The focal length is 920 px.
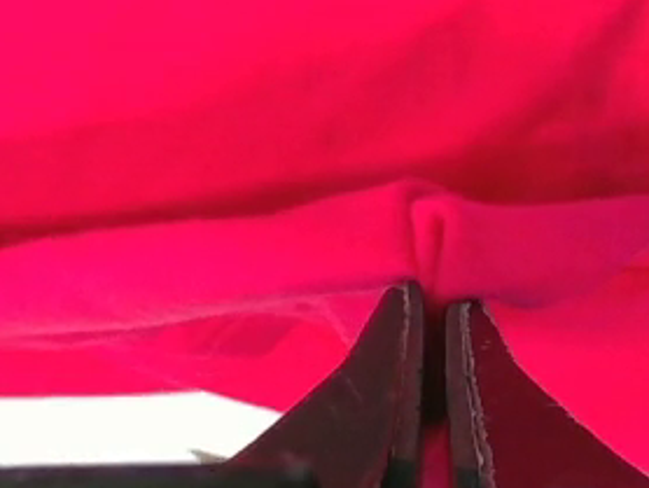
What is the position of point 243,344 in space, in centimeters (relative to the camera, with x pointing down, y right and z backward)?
(3.0, -2.3, -28.2)

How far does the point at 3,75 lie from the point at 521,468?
0.259 meters

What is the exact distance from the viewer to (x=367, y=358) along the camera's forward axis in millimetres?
109

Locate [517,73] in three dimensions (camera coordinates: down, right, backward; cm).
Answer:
(-4.9, 5.6, -25.8)

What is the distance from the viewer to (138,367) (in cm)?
30.6

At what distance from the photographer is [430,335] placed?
12.3cm

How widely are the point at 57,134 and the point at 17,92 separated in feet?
0.058

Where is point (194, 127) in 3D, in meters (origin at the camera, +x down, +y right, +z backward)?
(-0.036, -0.039, -0.286)

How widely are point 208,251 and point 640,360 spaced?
0.121m

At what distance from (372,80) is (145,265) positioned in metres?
0.083

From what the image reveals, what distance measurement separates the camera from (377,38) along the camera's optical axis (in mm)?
265

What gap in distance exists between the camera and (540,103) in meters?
0.259

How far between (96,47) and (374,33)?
0.282 ft

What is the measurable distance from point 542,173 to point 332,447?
0.195m

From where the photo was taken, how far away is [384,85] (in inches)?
10.57

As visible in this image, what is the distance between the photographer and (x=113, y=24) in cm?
28.3

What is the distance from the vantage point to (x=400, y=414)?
9.2 centimetres

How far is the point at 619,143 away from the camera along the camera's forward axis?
0.257 m
